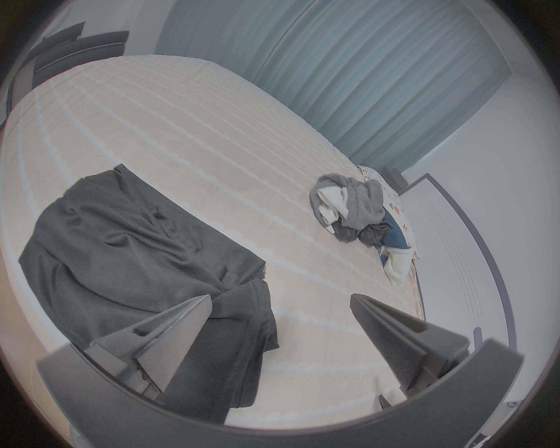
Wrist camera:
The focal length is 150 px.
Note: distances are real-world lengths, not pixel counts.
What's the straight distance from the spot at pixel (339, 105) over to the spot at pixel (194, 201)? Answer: As the crow flies, the spot at pixel (339, 105) to the spot at pixel (194, 201) is 148.4 cm.
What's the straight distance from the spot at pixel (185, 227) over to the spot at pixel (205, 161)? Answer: As the crow flies, the spot at pixel (185, 227) to the spot at pixel (205, 161) is 15.7 cm.
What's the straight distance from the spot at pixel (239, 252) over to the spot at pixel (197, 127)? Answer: As the crow flies, the spot at pixel (239, 252) to the spot at pixel (197, 127) is 31.6 cm.
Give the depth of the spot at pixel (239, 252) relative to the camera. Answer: Along the camera's viewing axis, the spot at pixel (239, 252) is 19.8 cm out.
